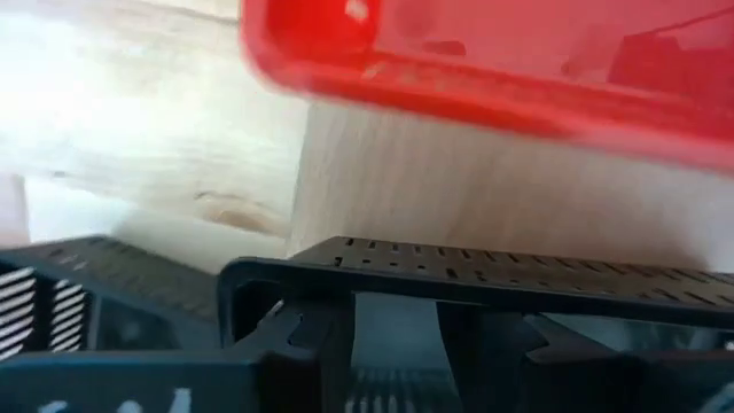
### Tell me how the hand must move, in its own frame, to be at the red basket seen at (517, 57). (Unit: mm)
Your fingertips get to the red basket seen at (517, 57) if you move the hand 48 mm to the right, 60 mm up and 57 mm forward.

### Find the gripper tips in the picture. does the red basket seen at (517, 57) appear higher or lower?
In the picture, the red basket seen at (517, 57) appears higher than the gripper tips.

